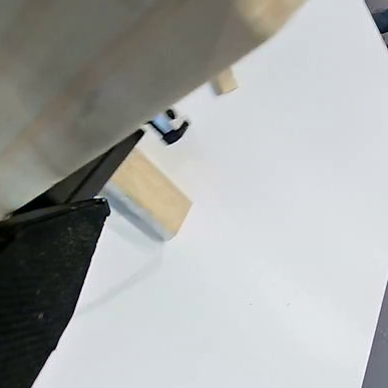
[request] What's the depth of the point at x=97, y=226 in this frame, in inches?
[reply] 3.9 in from the camera.
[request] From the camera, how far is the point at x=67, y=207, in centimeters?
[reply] Close to 8.9 cm.
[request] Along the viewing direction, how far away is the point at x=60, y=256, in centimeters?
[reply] The camera is 8.6 cm from the point at x=60, y=256.
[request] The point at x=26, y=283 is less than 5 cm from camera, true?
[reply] no
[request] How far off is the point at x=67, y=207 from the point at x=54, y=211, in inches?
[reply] ~0.2 in
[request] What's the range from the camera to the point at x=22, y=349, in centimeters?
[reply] It's roughly 7.6 cm from the lens.
